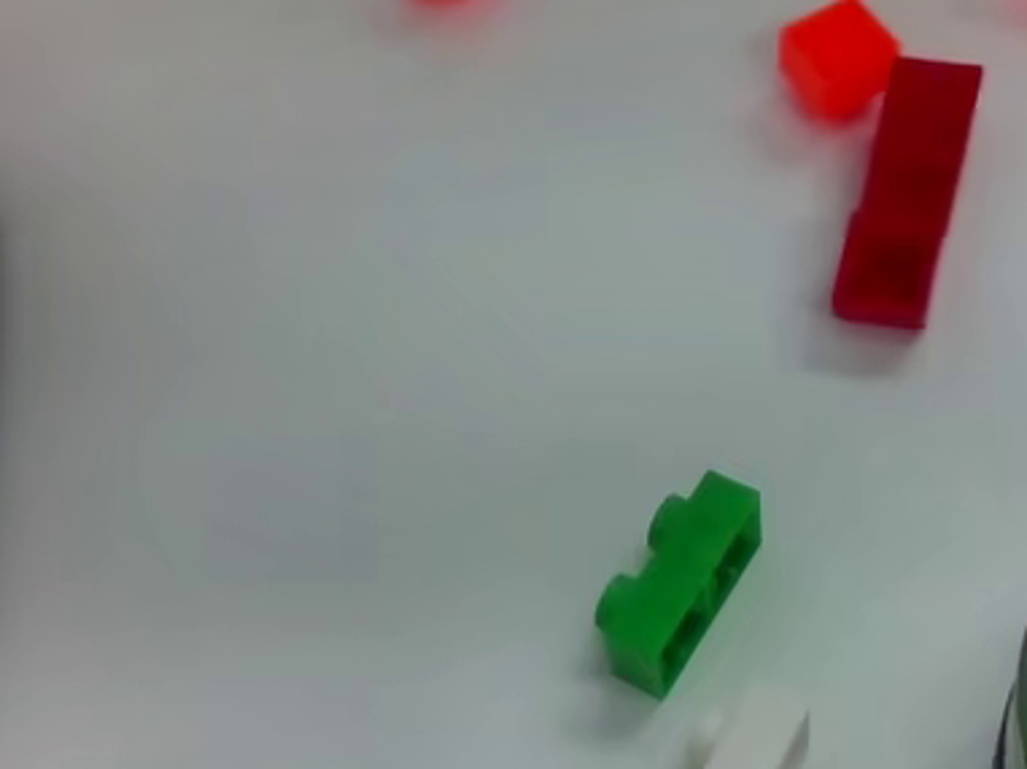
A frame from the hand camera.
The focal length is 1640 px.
(1) Could you tell me the width of the green block @ (653, 613) (centimetres)?
Solution: 1.3
(2) Length of the green block @ (653, 613) (centimetres)?
Solution: 3.4
